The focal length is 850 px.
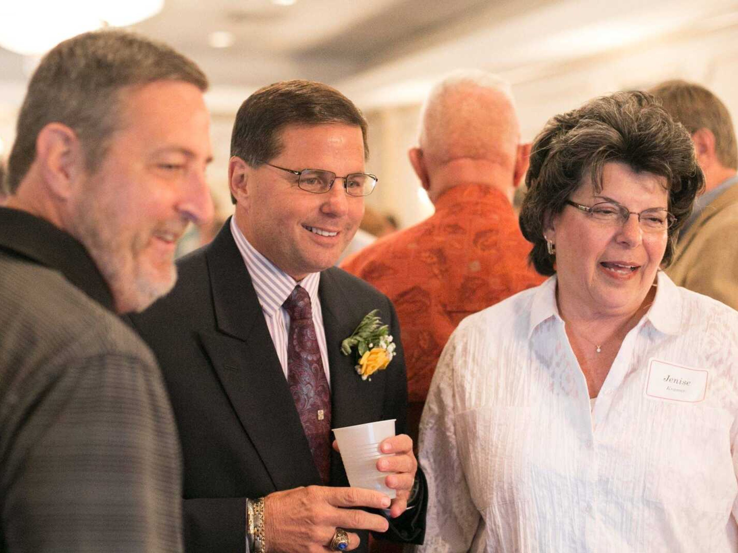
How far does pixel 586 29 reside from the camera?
25.5ft

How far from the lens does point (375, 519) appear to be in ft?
5.66

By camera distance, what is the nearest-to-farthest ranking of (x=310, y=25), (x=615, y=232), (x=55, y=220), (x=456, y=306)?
(x=55, y=220)
(x=615, y=232)
(x=456, y=306)
(x=310, y=25)

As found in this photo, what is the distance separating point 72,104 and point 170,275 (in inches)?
10.9

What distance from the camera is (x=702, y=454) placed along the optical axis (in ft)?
5.85

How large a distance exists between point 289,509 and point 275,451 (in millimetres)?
133

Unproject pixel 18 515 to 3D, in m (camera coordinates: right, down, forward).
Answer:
(-0.39, 0.26, 0.93)

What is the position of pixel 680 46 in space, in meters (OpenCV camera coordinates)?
(2.71, -2.00, 7.32)

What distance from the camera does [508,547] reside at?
6.10 feet

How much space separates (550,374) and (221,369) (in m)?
0.74

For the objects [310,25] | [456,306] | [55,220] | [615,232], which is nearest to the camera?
[55,220]

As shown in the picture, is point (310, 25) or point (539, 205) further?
point (310, 25)

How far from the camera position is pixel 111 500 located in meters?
0.96

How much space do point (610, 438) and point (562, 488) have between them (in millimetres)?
149

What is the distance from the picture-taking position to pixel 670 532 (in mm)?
1743

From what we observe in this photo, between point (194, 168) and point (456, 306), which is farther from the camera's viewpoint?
point (456, 306)

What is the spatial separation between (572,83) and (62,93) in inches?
327

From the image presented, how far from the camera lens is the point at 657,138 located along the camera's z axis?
6.07ft

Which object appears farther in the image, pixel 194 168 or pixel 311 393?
pixel 311 393

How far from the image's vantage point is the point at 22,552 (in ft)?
3.06

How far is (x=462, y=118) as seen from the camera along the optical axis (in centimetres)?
250

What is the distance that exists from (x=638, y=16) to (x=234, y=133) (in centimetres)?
614

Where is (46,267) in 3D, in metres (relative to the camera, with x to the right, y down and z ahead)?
(-0.40, -0.01, 1.05)
